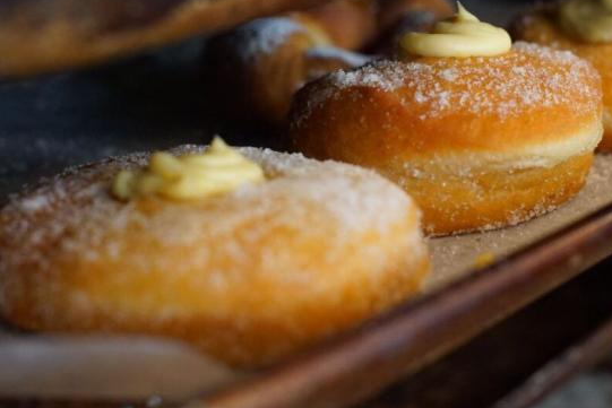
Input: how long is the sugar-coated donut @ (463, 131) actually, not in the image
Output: 8.6 centimeters
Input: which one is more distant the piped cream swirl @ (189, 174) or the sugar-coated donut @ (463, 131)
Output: the sugar-coated donut
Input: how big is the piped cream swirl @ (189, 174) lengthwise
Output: 3.5 centimeters
